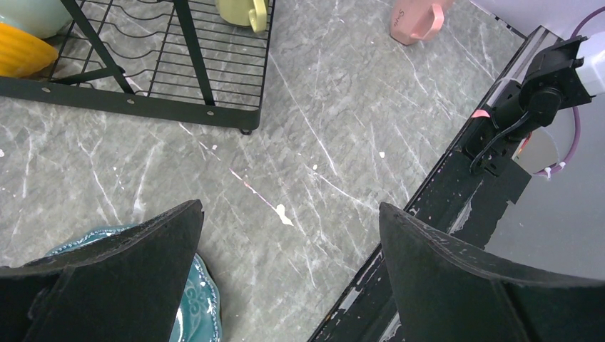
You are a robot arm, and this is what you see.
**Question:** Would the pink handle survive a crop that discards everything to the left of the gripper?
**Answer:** Yes.

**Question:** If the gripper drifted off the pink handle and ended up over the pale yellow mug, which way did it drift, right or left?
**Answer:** Left.

